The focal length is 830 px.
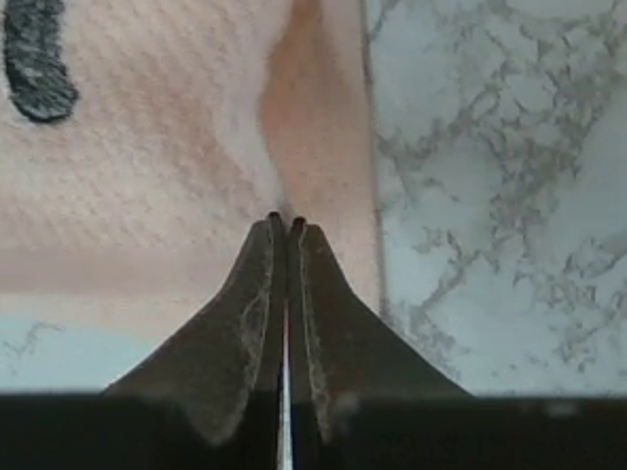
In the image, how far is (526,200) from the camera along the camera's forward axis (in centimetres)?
16.4

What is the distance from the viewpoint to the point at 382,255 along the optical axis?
180 mm

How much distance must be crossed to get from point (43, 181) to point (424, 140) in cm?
8.8

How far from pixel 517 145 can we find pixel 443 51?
23 mm

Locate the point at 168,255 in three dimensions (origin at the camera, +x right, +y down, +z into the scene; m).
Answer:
(-0.033, 0.004, 0.192)

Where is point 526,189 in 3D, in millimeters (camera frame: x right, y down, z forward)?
(42, -9, 164)

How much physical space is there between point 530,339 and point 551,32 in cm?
6.5

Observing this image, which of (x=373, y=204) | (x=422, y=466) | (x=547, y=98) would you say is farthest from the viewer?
(x=373, y=204)

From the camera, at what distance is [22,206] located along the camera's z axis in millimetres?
195

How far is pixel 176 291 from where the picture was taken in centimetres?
19.9

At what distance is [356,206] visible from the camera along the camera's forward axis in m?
0.18

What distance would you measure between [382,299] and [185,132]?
0.185 feet

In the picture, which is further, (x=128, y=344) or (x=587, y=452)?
(x=128, y=344)

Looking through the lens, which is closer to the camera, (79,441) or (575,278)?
(79,441)

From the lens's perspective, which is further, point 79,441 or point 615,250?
point 615,250

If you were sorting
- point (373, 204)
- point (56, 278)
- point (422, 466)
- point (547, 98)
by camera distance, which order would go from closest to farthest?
point (422, 466) < point (547, 98) < point (373, 204) < point (56, 278)

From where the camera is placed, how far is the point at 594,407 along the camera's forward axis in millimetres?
36

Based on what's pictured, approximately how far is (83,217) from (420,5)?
0.09 m

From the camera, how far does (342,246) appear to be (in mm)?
181

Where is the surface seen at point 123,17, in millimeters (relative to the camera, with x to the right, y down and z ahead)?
(-40, -45, 168)

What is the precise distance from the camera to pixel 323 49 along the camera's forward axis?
0.532 feet

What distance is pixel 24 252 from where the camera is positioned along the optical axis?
0.663 ft

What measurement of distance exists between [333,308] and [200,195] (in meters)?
0.08
